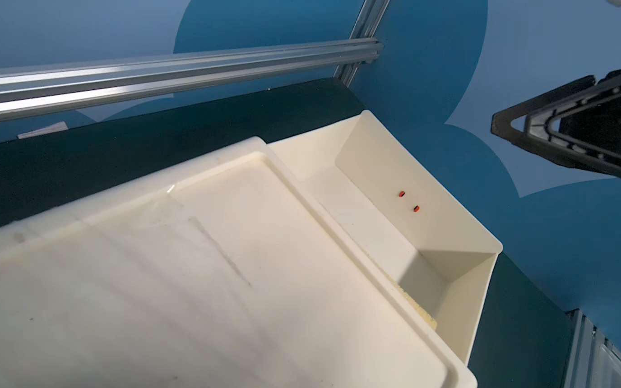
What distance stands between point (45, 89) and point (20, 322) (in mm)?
328

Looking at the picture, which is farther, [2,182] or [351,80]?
[351,80]

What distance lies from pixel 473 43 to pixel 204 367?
24.87 inches

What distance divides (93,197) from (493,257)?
357 mm

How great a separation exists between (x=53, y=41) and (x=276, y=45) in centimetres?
29.6

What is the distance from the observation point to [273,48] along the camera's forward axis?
540 millimetres

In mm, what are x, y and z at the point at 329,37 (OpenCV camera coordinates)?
(41, -283, 628)

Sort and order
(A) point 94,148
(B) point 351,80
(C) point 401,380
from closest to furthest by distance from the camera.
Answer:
1. (C) point 401,380
2. (A) point 94,148
3. (B) point 351,80

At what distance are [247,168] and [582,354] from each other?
2.243 feet

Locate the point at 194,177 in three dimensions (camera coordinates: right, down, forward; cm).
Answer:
(-5.8, -0.6, 16.1)

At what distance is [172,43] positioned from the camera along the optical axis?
1.438ft

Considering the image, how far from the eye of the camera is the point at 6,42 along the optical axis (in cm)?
33.3

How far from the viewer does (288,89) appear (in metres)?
0.620

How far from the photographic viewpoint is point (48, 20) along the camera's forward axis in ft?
1.125

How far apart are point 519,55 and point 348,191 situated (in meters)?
0.390

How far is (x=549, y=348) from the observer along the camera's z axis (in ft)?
1.560

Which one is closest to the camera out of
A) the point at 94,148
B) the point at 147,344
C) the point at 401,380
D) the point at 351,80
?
the point at 147,344

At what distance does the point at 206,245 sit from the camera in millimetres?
142

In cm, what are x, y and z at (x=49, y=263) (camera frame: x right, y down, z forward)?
(-9.4, 2.4, 11.6)

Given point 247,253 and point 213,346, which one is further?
point 247,253

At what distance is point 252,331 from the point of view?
0.126 m

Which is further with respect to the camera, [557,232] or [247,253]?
[557,232]

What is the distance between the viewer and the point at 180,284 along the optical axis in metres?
0.128
